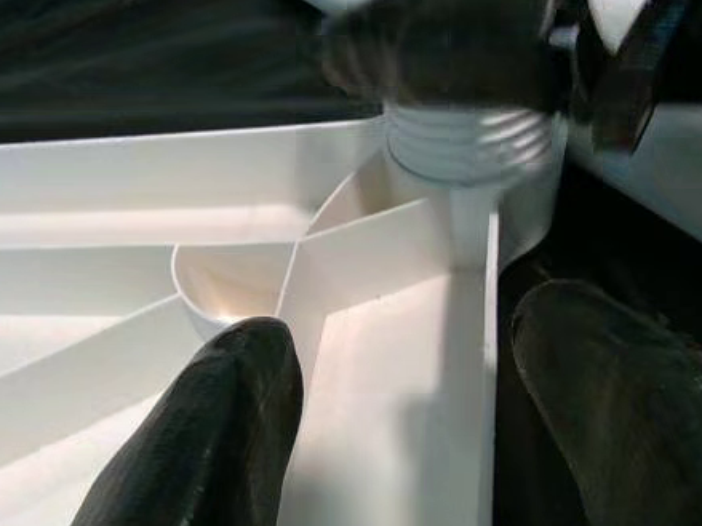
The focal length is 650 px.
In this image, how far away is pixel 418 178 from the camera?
0.635 ft

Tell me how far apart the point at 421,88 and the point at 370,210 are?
0.207ft

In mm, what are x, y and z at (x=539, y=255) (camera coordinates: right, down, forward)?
(59, -2, 200)

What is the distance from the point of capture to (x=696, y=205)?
7.07 inches

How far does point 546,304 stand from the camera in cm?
9.4

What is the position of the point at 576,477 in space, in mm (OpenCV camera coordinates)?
(31, 29, 88)

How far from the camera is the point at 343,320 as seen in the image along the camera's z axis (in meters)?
0.209

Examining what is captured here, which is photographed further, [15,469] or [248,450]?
[15,469]

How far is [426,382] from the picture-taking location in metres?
0.181

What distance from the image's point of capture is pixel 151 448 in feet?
0.212

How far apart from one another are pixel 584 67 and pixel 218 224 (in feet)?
0.502

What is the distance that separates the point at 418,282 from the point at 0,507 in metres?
0.143

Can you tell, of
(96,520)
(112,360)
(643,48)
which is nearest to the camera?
(96,520)

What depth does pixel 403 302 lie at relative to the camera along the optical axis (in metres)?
0.207

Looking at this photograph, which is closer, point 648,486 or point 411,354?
point 648,486

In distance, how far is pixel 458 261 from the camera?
211 millimetres

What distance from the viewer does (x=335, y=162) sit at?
0.740 ft

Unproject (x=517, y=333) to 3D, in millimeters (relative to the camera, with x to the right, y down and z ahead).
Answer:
(29, 12, 111)

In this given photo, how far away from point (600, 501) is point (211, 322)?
0.119 meters

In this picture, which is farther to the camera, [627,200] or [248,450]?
[627,200]

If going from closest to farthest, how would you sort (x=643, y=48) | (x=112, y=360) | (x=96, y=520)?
(x=96, y=520) < (x=643, y=48) < (x=112, y=360)

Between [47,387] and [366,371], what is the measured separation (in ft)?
0.307
